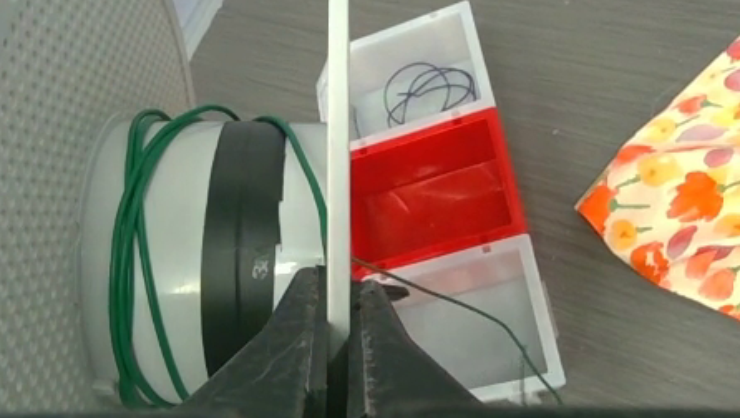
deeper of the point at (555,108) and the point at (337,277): The point at (555,108)
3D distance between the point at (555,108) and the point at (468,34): 11.2 cm
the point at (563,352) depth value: 60.6 cm
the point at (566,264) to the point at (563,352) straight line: 7.7 cm
